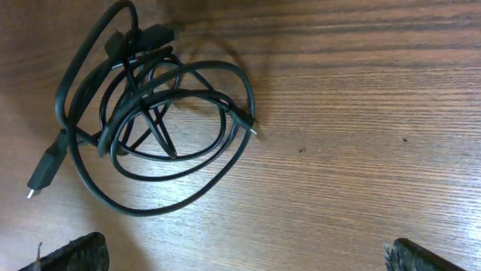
How far is it, along the gripper's heading, from the fingertips to the plug seen at (53,155)? Don't use digits.
Six centimetres.
How far do I need to slide sideways to line up with the plug seen at (53,155)? Don't use digits.
Ten centimetres left.
